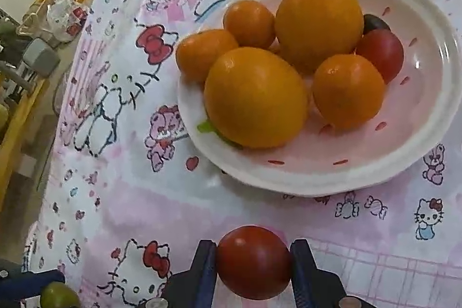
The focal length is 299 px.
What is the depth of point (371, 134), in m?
0.170
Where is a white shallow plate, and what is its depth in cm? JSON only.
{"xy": [434, 141], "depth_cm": 13.3}
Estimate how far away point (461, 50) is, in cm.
13.9
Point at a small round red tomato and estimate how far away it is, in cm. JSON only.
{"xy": [254, 262], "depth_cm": 10.9}
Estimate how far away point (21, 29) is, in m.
1.345
